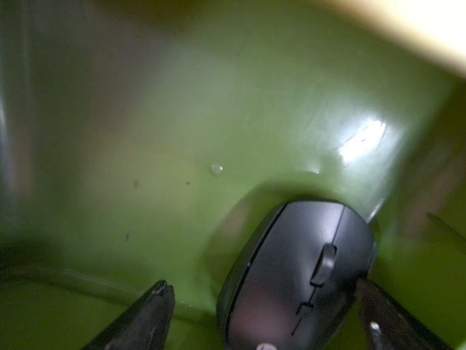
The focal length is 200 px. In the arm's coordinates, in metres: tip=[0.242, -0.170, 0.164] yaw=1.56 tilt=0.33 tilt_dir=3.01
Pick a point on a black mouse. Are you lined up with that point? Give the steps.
Black mouse: at (298, 275)
Going straight down, the gripper lands at: (262, 292)
Gap right in the picture ≈ 0.016 m
Gap up in the picture ≈ 0.009 m
Picture right, in the arm's axes = (cos(yaw), sin(yaw)) = (cos(1.56), sin(1.56)) = (0.011, 1.000)
Picture up, in the arm's axes = (-sin(yaw), cos(yaw)) = (-1.000, 0.011)
Move = gap right × picture right + gap up × picture up = 0.016 × (0.011, 1.000) + 0.009 × (-1.000, 0.011) = (-0.009, 0.016) m
Goal = tip + move = (0.242, -0.170) + (-0.009, 0.016) = (0.233, -0.154) m
Distance to move = √((-0.009)² + 0.016²) = 0.018 m
Lined up (within 0.02 m)? 0.018 < 0.02, so yes
